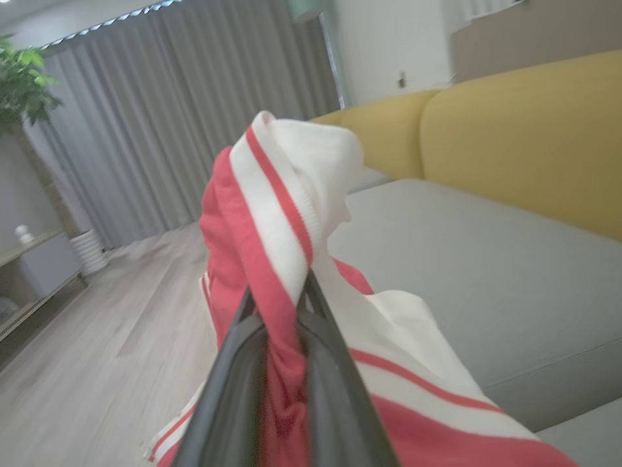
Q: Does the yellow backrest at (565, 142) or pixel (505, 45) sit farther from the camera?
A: pixel (505, 45)
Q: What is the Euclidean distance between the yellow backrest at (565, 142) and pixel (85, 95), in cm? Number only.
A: 369.5
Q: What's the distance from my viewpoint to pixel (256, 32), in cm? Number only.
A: 305.3
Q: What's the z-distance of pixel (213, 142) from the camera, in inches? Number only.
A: 127.8
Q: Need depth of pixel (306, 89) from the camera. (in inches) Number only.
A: 129.2
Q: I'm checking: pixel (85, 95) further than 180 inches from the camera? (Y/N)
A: N
